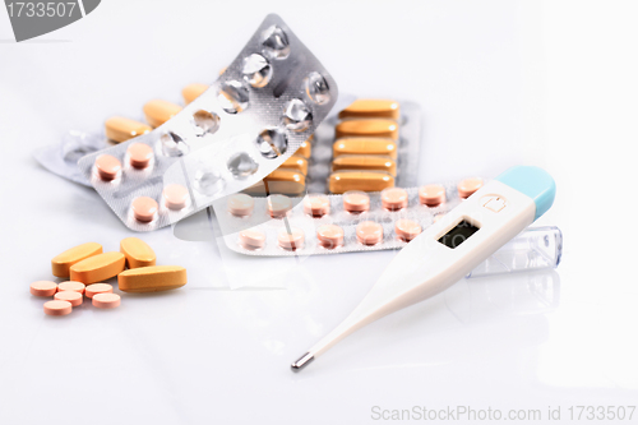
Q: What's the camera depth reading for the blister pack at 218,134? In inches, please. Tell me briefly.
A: Around 18.1 inches.
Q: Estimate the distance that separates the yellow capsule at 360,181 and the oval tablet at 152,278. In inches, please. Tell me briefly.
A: Roughly 3.8 inches in a straight line.
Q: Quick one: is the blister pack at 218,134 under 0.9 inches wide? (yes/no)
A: no
